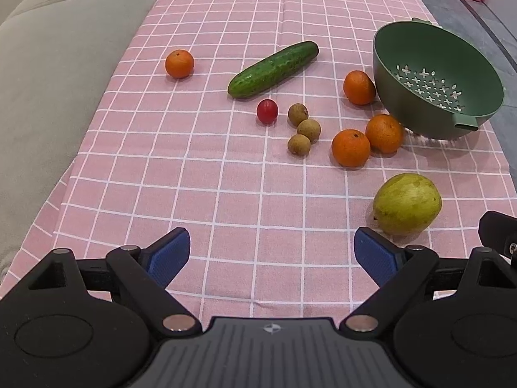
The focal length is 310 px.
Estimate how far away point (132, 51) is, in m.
0.50
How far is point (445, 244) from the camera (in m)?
0.30
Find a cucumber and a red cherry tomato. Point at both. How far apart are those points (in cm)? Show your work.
Cucumber: pixel (273, 69), depth ≈ 41.7 cm
Red cherry tomato: pixel (267, 111), depth ≈ 38.4 cm
Gap across the image ≈ 6.4 cm
Depth gap = 41.7 − 38.4 = 3.3 cm
Distance = √(gap across the image² + depth gap²) = √(6.4² + 3.3²) = 7.2 cm
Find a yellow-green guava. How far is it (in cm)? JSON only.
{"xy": [406, 204], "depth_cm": 27.4}
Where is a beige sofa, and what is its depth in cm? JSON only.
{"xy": [20, 55], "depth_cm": 52.3}
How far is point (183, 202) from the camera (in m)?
0.34
